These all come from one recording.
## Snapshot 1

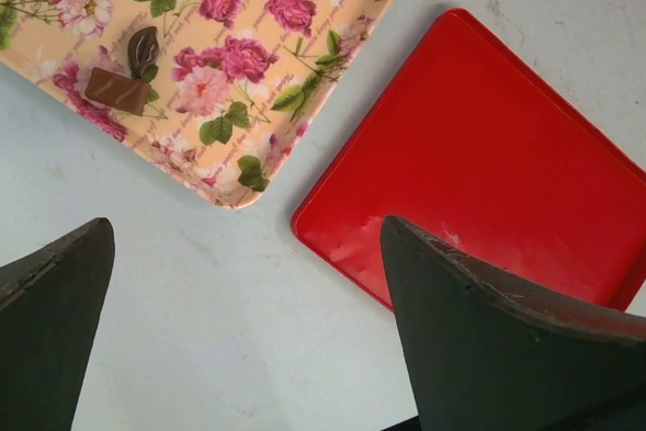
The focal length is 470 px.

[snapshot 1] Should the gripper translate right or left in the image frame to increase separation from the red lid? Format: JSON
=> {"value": "left"}
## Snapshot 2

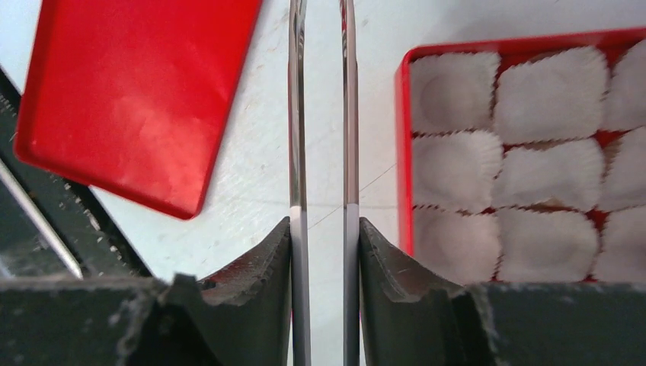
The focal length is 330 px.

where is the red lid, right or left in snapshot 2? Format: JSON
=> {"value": "left"}
